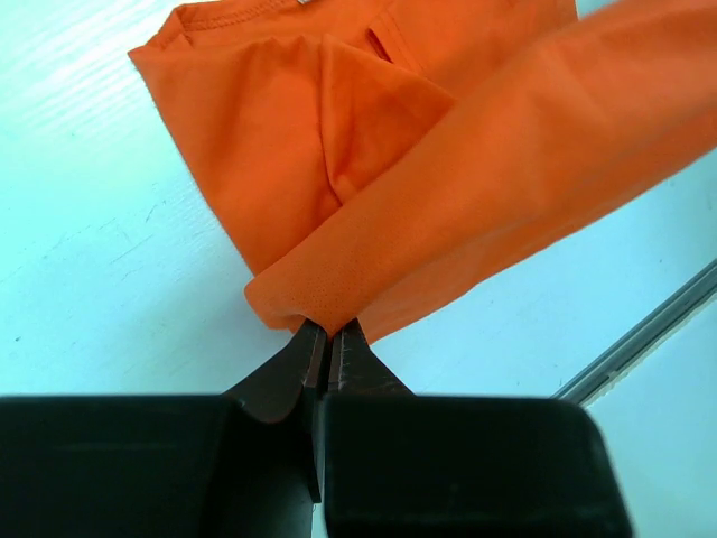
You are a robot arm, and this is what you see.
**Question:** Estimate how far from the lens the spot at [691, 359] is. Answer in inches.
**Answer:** 17 in.

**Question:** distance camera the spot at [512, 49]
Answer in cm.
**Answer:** 29 cm.

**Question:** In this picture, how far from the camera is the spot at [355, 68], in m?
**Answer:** 0.25 m.

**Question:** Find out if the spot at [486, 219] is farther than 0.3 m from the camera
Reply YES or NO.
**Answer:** NO.

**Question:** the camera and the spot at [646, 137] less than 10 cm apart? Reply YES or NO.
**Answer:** NO.

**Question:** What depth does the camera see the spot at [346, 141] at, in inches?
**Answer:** 10 in.

